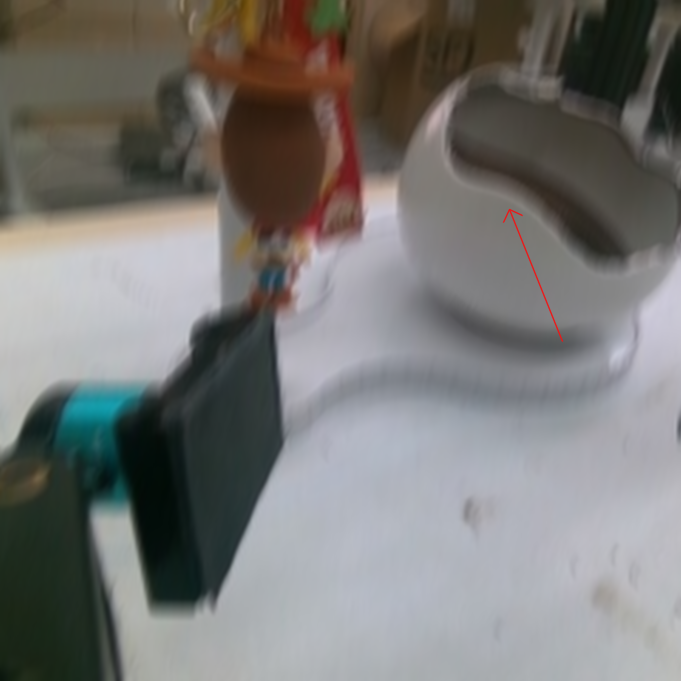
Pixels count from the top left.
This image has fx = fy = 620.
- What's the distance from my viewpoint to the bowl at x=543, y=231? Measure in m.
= 0.234
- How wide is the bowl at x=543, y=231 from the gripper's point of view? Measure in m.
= 0.125
